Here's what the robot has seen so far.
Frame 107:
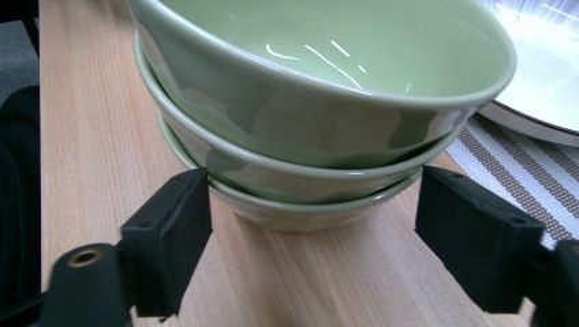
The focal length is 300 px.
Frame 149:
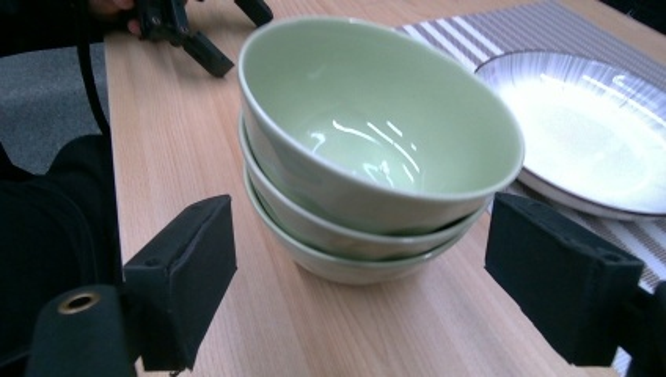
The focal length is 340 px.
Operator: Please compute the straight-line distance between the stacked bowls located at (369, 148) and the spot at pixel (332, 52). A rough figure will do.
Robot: 6 centimetres
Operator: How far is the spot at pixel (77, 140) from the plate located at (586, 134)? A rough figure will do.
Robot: 49 centimetres
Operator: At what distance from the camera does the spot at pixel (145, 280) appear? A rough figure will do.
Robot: 6 centimetres
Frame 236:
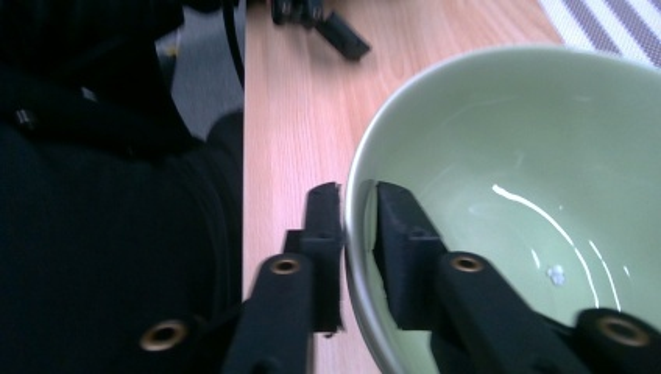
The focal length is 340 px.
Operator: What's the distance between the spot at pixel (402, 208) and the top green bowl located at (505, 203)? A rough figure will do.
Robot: 10 centimetres
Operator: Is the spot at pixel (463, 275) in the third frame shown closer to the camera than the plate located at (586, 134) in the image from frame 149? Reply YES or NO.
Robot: YES
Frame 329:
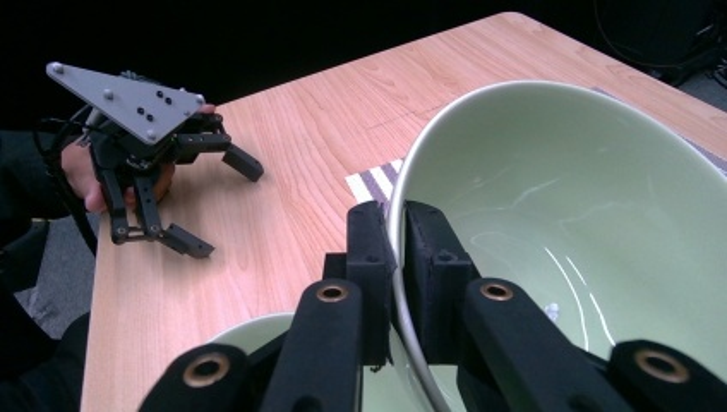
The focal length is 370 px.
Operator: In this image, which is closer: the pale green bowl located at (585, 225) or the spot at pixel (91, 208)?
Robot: the pale green bowl located at (585, 225)
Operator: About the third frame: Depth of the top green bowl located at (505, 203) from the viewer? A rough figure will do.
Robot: 16 centimetres
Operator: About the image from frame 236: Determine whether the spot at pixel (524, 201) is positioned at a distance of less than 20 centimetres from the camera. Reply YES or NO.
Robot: YES
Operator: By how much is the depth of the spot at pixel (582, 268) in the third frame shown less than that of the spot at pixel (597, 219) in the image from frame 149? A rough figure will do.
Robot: 10 centimetres
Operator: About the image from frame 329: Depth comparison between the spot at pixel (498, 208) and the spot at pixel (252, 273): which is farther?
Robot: the spot at pixel (252, 273)
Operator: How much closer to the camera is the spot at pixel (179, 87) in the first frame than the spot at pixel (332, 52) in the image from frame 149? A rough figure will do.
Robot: 10 centimetres
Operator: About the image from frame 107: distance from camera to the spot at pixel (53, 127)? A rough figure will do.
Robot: 19 centimetres
